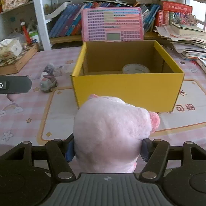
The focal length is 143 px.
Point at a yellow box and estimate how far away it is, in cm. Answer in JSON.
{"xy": [127, 91], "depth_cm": 29.7}
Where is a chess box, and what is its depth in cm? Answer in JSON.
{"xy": [16, 62], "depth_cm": 52.8}
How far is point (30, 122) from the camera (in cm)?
33.8
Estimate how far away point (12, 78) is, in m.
0.11
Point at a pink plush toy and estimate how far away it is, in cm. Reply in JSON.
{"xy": [111, 131], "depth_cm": 9.5}
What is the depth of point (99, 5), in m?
0.64
